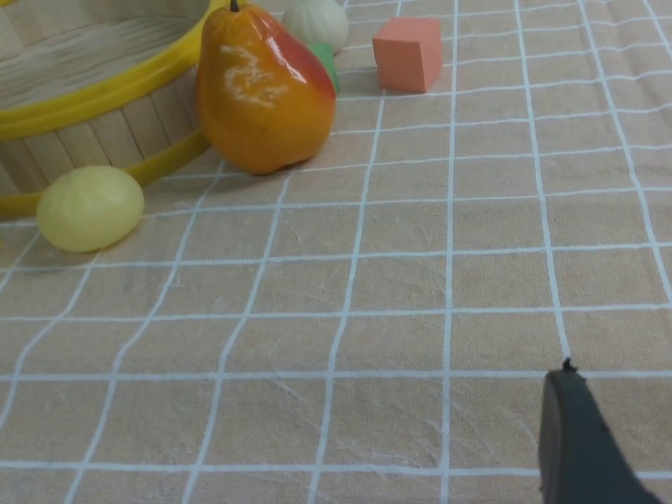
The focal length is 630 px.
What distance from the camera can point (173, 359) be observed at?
29.7 cm

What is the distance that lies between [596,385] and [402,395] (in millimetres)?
77

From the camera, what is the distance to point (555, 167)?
1.132 feet

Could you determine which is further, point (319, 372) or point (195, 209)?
point (195, 209)

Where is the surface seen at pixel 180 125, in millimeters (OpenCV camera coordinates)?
(-96, -78, 405)

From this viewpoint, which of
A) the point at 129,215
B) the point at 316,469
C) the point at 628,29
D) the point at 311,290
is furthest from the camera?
the point at 628,29

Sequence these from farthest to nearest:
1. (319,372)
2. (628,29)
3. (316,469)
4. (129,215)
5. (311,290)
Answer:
1. (628,29)
2. (129,215)
3. (311,290)
4. (319,372)
5. (316,469)

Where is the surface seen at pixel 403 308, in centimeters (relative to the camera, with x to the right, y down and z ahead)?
(3.1, 2.6, 29.1)

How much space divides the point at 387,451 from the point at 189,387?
0.10 m

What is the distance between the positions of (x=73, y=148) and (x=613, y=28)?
368mm

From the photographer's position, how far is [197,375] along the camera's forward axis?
11.29 inches

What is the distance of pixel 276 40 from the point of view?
0.35 meters

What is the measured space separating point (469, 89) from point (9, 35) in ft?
1.18

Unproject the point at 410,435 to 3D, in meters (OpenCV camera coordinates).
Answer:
(0.029, 0.071, 0.243)

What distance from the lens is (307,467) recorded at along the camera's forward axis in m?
0.24

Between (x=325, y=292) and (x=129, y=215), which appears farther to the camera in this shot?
(x=129, y=215)

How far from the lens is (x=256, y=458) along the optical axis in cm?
25.0

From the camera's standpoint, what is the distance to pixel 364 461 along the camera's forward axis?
23.9 cm

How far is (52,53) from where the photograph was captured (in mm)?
519

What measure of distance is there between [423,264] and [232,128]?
0.14 meters

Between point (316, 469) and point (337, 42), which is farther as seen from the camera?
point (337, 42)

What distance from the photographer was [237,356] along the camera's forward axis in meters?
0.29

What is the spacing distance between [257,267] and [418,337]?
9.9 cm
